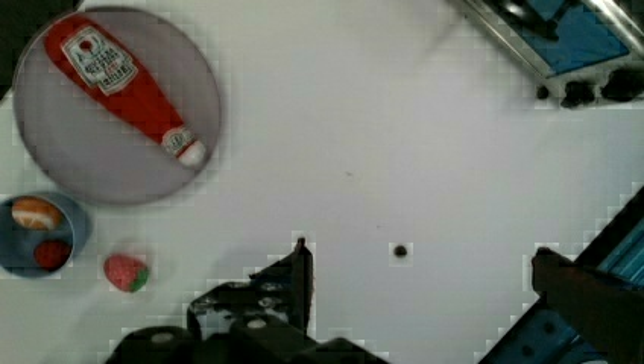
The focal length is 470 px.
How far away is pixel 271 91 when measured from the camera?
61.8 centimetres

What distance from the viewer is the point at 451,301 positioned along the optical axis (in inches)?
23.90

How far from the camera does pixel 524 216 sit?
608 mm

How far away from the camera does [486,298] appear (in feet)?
1.981

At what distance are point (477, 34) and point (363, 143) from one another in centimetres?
20.9

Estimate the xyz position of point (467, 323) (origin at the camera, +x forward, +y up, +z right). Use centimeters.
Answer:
(60.5, -18.9, 17.7)

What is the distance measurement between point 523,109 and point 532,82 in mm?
38

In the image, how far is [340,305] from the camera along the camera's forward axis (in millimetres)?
616

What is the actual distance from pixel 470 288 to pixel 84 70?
52.9 cm

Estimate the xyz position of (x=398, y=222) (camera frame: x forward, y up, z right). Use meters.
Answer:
(0.616, -0.059, 0.092)

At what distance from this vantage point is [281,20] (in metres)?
0.616

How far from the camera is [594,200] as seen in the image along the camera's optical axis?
605mm

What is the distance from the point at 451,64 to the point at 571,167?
205 millimetres

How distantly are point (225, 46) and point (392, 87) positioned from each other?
0.746ft

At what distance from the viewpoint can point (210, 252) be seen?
62.5 cm

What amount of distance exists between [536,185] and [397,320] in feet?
0.828

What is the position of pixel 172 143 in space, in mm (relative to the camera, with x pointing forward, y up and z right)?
(555, 40, -185)

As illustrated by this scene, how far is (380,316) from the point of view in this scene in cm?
61.1
